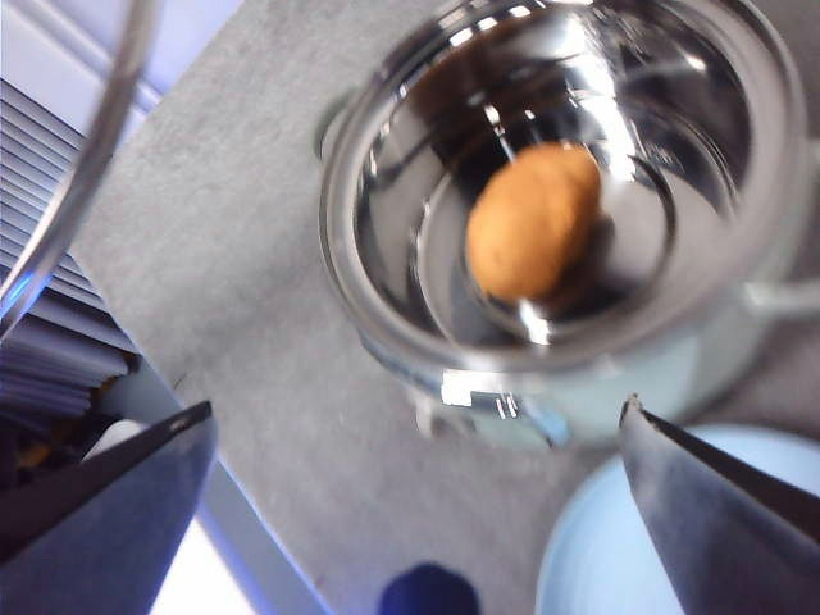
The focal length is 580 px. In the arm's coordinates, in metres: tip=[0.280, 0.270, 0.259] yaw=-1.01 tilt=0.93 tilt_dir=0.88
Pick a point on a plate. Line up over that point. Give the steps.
Plate: at (602, 566)
Going straight down, the gripper lands at: (574, 535)
Gap right in the picture ≈ 0.011 m
Gap up in the picture ≈ -0.015 m
Picture right, in the arm's axes = (cos(yaw), sin(yaw)) = (cos(-1.01), sin(-1.01)) = (0.532, -0.847)
Picture up, in the arm's axes = (-sin(yaw), cos(yaw)) = (0.847, 0.532)
Move = gap right × picture right + gap up × picture up = 0.011 × (0.532, -0.847) + (-0.015) × (0.847, 0.532) = (-0.007, -0.017) m
Target = tip + move = (0.280, 0.270) + (-0.007, -0.017) = (0.273, 0.253) m
Length of the move = √((-0.007)² + (-0.017)²) = 0.018 m
Lined up already (within 0.02 m)? 0.018 < 0.02, so yes
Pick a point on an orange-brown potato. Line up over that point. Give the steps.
Orange-brown potato: at (533, 214)
Going straight down, the gripper lands at: (574, 535)
Gap right in the picture ≈ 0.010 m (as if seen from straight overhead; perspective puts the point's pixel left of the landing spot)
Gap up in the picture ≈ 0.150 m
Picture right, in the arm's axes = (cos(yaw), sin(yaw)) = (cos(-1.01), sin(-1.01)) = (0.532, -0.847)
Picture up, in the arm's axes = (-sin(yaw), cos(yaw)) = (0.847, 0.532)
Move = gap right × picture right + gap up × picture up = 0.010 × (0.532, -0.847) + 0.150 × (0.847, 0.532) = (0.132, 0.071) m
Target = tip + move = (0.280, 0.270) + (0.132, 0.071) = (0.412, 0.341) m
Length of the move = √(0.132² + 0.071²) = 0.150 m
Lined up already (within 0.02 m)? 0.150 ≥ 0.02, so no
